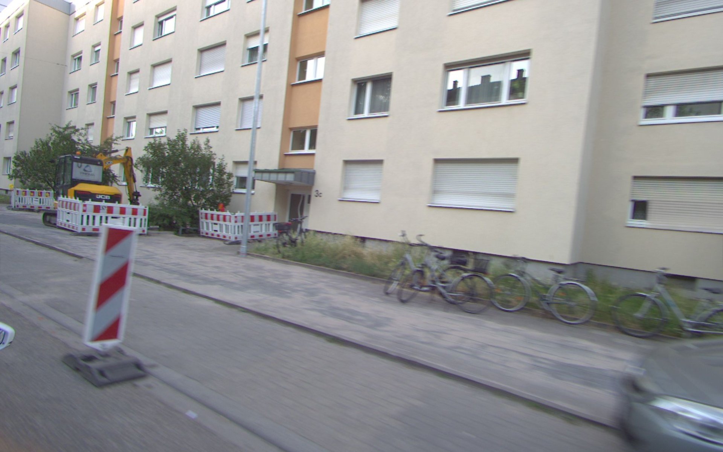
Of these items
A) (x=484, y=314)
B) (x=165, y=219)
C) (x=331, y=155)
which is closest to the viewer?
(x=484, y=314)

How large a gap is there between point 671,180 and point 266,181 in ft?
42.4

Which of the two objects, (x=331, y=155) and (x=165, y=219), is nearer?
(x=331, y=155)

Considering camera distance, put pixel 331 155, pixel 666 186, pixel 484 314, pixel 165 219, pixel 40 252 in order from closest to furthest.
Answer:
pixel 484 314
pixel 40 252
pixel 666 186
pixel 331 155
pixel 165 219

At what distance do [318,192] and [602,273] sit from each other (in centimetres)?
952

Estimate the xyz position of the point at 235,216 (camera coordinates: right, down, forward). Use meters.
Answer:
(-5.71, -0.84, 16.57)

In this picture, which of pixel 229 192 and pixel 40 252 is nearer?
pixel 40 252

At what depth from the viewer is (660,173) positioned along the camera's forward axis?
10.1 metres

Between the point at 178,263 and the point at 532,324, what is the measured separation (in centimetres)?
767

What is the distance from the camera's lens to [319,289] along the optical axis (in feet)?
24.4

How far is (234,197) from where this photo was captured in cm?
1675

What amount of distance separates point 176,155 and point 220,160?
2545 millimetres

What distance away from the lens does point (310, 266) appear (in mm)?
9918

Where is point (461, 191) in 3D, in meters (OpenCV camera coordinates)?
(2.89, -1.24, 10.85)

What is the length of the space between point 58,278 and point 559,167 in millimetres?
10897

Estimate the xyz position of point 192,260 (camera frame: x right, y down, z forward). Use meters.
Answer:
(-4.32, 0.60, 9.45)

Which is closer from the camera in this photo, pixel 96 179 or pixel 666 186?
pixel 666 186

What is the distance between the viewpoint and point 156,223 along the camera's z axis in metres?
14.5

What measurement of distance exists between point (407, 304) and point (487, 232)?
14.6 ft

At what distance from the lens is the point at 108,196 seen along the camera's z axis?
44.8ft

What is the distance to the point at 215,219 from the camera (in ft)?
46.6

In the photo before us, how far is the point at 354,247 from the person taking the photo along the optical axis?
439 inches

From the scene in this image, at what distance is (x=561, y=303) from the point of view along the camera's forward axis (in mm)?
6575
